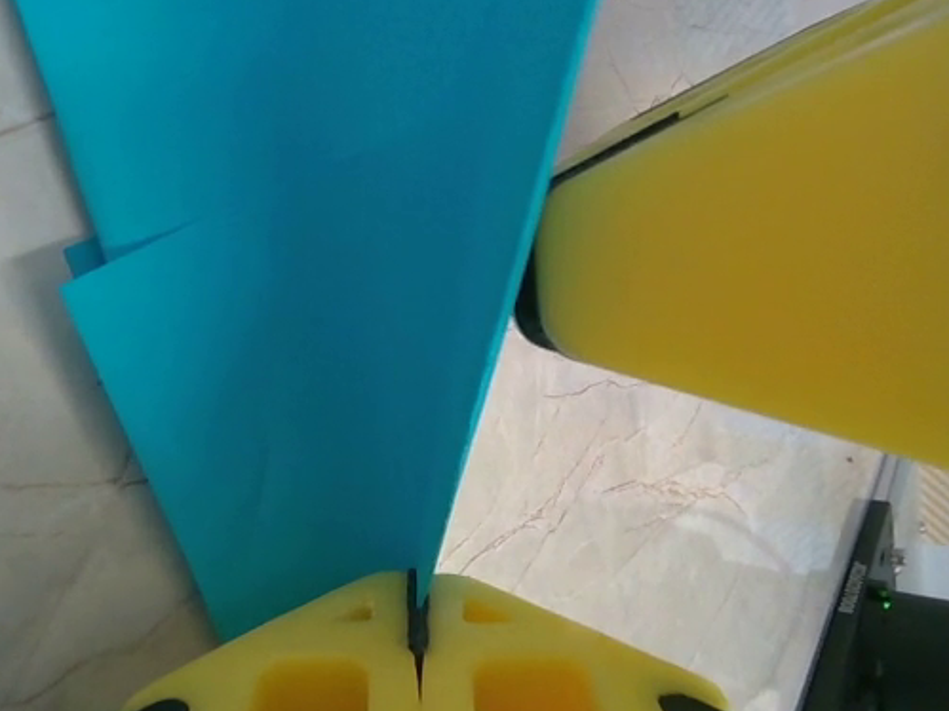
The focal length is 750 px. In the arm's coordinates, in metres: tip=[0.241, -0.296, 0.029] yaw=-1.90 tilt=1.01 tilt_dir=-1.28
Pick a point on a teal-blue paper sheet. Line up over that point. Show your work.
Teal-blue paper sheet: pixel (307, 76)
Where the gripper would land: (340, 598)
Error right in the image: about -0.025 m
Error up in the image: about 0.059 m
Image right, in the arm's axes = (cos(yaw), sin(yaw)) = (cos(-1.90), sin(-1.90)) = (-0.323, -0.946)
Image up, in the arm's axes = (-sin(yaw), cos(yaw)) = (0.946, -0.323)
Move = error right * image right + error up * image up = -0.025 * (-0.323, -0.946) + 0.059 * (0.946, -0.323) = (0.064, 0.005) m
Goal = tip + move = (0.241, -0.296) + (0.064, 0.005) = (0.305, -0.291) m
Distance to move = sqrt(0.064^2 + 0.005^2) = 0.064 m
Lined up to begin with (within 0.02 m)? 0.064 >= 0.02, so no
